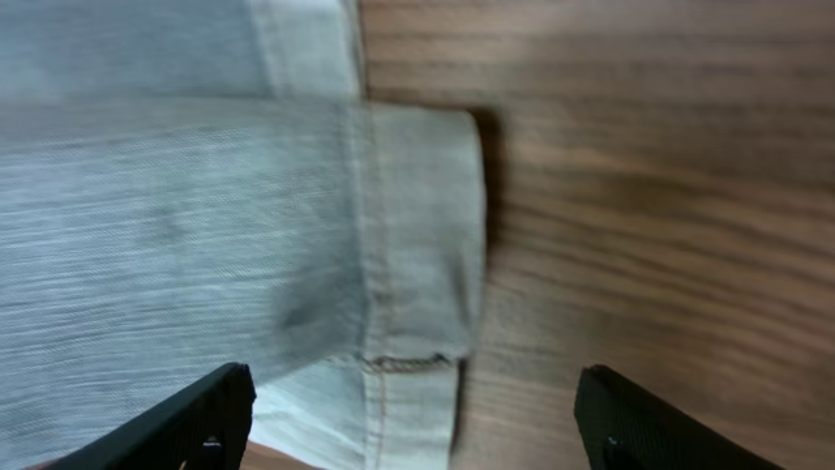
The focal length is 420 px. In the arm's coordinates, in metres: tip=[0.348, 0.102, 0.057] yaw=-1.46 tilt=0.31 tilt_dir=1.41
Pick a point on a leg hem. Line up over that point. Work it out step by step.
Leg hem: pixel (418, 235)
Where the gripper would land: (467, 271)
Gap right in the image ~ -0.019 m
Gap up in the image ~ 0.012 m
Image right, in the arm's axes = (cos(yaw), sin(yaw)) = (cos(-1.46), sin(-1.46)) = (0.111, -0.994)
Image up, in the arm's axes = (-sin(yaw), cos(yaw)) = (0.994, 0.111)
Move = gap right * image right + gap up * image up = -0.019 * (0.111, -0.994) + 0.012 * (0.994, 0.111) = (0.010, 0.020) m
New position = tip + move = (0.348, 0.102) + (0.010, 0.020) = (0.358, 0.122) m
Length of the move = sqrt(0.010**2 + 0.020**2) = 0.022 m
Lined up to begin with (within 0.02 m)? 0.022 >= 0.02, so no
